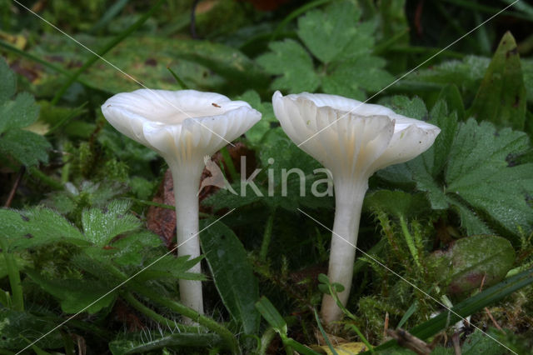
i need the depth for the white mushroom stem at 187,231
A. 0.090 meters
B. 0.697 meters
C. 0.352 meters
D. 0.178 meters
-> D.
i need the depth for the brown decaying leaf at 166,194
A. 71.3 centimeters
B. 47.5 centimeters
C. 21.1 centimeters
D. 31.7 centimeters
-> C.
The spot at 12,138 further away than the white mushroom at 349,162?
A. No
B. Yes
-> B.
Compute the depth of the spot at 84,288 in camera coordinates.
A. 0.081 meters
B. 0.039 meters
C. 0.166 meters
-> C.
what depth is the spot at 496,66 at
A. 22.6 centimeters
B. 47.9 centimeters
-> A.
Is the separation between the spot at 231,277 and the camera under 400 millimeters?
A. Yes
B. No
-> A.
